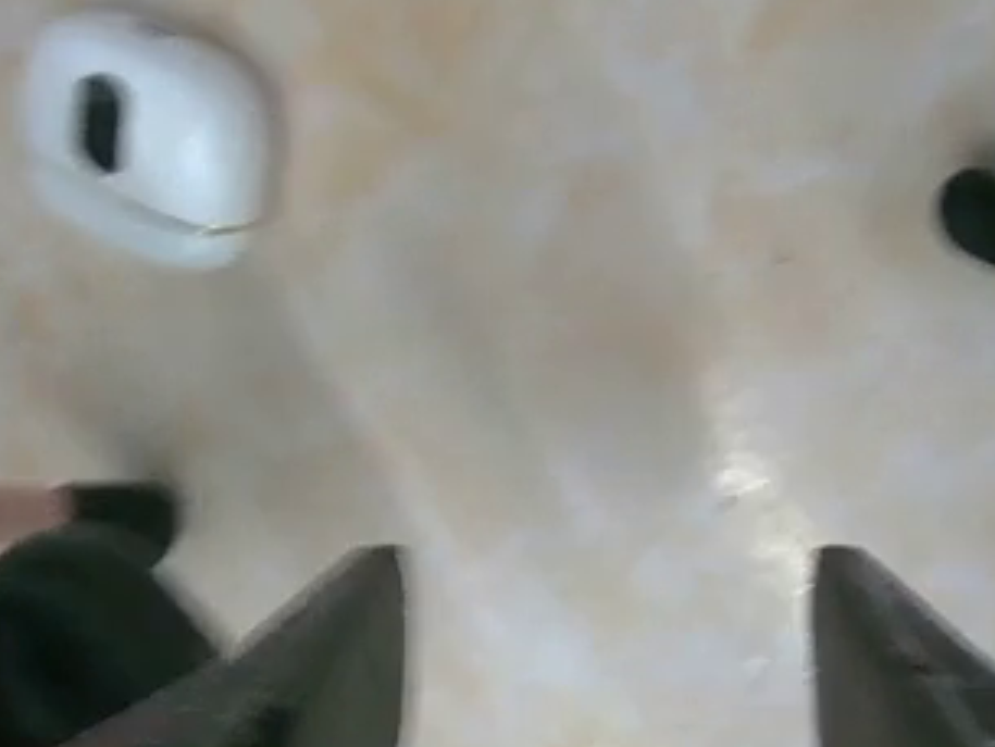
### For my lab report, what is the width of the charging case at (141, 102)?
about 52 millimetres

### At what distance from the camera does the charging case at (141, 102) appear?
about 259 millimetres

